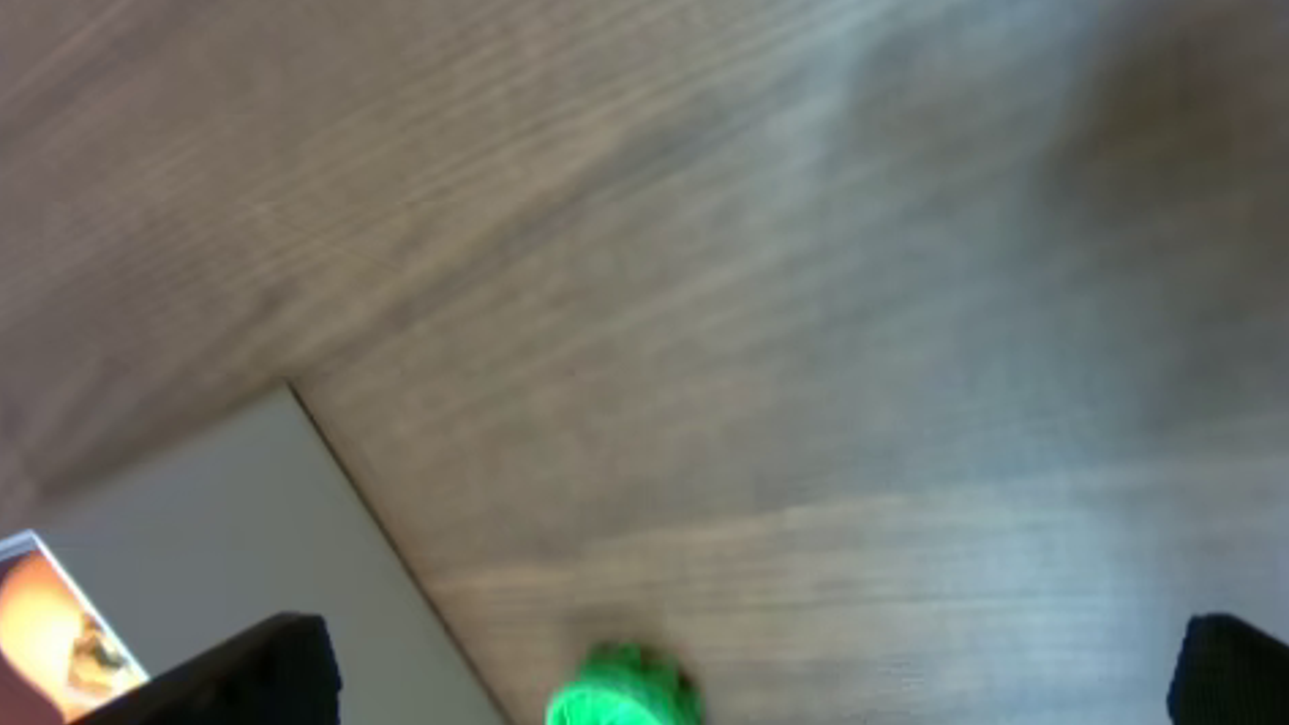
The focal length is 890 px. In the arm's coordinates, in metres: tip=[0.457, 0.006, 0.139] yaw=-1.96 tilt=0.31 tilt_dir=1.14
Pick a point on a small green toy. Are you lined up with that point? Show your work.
Small green toy: at (625, 715)
Where the gripper would land: (922, 260)
Error right in the image ≈ -0.083 m
Error up in the image ≈ -0.162 m
Image right, in the arm's axes = (cos(yaw), sin(yaw)) = (cos(-1.96), sin(-1.96)) = (-0.379, -0.925)
Image up, in the arm's axes = (-sin(yaw), cos(yaw)) = (0.925, -0.379)
Move = error right × image right + error up × image up = -0.083 × (-0.379, -0.925) + (-0.162) × (0.925, -0.379) = (-0.118, 0.138) m
New position = tip + move = (0.457, 0.006) + (-0.118, 0.138) = (0.339, 0.144) m
Length of the move = √((-0.118)² + 0.138²) = 0.182 m
Lined up (within 0.02 m)? 0.182 ≥ 0.02, so no
